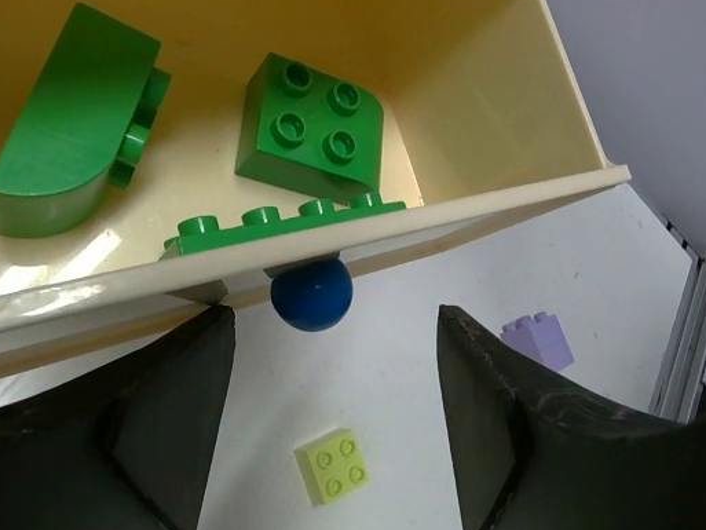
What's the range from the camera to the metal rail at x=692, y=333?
Estimated at 0.548 m.
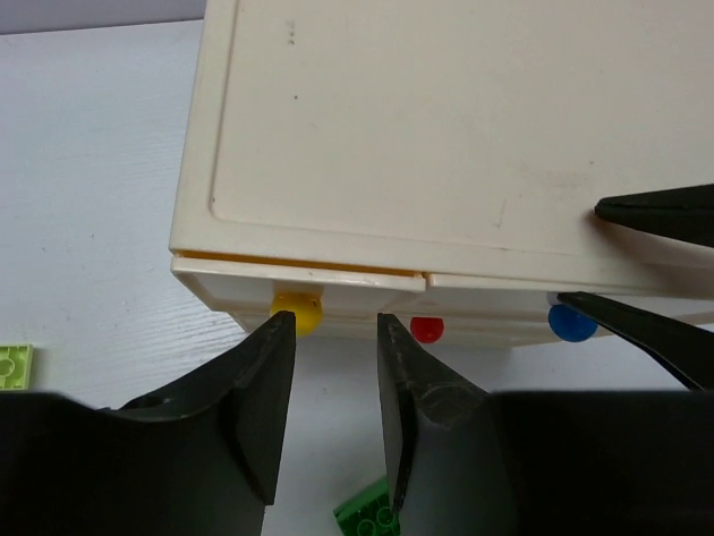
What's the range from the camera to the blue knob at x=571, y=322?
Estimated at 0.171 m.
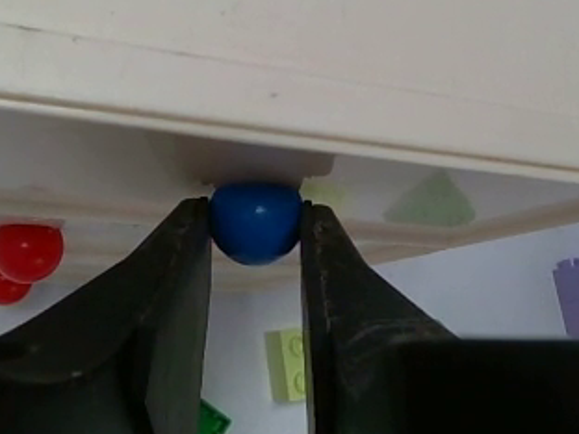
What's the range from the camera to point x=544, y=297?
Estimated at 0.429 m.
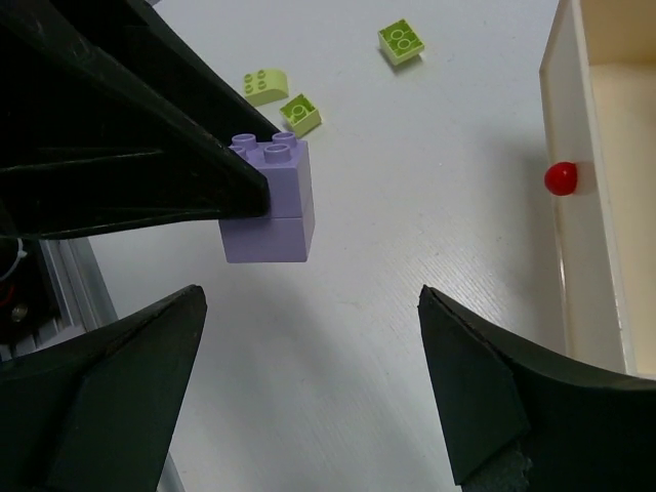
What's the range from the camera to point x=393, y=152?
Estimated at 0.399 m.
